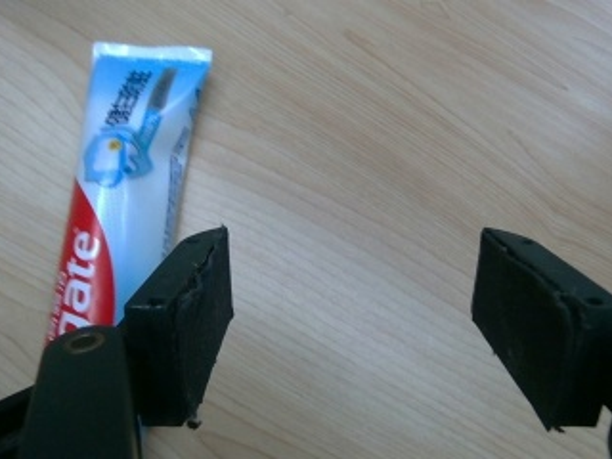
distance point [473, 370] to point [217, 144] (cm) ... 17
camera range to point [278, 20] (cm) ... 24
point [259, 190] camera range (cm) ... 21
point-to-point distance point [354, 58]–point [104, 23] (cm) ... 14
